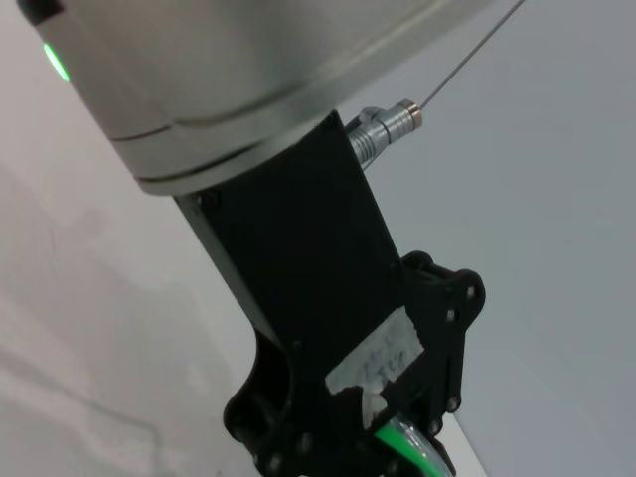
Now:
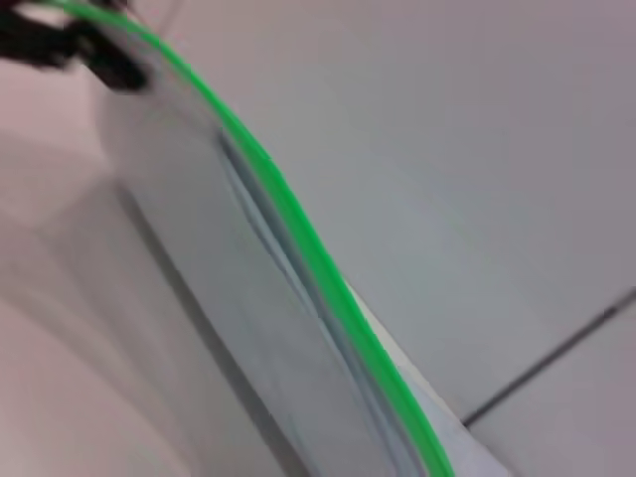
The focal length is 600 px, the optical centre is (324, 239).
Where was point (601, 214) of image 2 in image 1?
out of view
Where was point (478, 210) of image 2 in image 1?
out of view
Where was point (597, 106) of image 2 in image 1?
out of view
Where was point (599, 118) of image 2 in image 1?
out of view
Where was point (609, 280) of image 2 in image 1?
out of view
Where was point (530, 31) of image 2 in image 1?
out of view
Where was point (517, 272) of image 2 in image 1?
out of view
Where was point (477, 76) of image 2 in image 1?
out of view
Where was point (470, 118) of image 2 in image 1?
out of view
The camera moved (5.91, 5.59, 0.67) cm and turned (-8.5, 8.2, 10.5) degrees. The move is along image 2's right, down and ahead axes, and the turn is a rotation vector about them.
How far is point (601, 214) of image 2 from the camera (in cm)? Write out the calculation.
Match in image 1: out of view, so can't triangulate
Depth: about 32.8 cm
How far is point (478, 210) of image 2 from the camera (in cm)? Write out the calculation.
Match in image 1: out of view, so can't triangulate
Depth: about 37.8 cm
